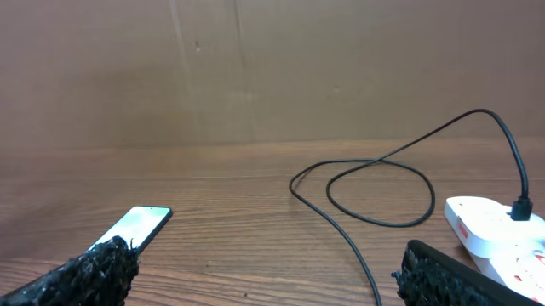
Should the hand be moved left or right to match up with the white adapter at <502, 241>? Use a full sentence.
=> With respect to the fingers, the white adapter at <502, 241> is located on the right.
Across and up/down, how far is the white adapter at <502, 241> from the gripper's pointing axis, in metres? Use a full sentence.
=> In the tool frame, pointing the fingers straight at the white adapter at <502, 241> calls for a shift of 0.217 meters right and 0.113 meters down.
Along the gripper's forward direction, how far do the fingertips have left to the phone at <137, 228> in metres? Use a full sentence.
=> For the fingertips to be even with the phone at <137, 228>, the arm must advance 0.246 meters.
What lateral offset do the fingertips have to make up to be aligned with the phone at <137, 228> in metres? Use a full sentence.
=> Measured sideways from the fingers, the position of the phone at <137, 228> is 0.196 meters left.
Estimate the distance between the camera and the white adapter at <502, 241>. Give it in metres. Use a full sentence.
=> The scene depth at the white adapter at <502, 241> is 0.257 meters.
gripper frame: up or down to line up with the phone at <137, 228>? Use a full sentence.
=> For pointing at the phone at <137, 228>, the required vertical shift in the end effector's frame is down.
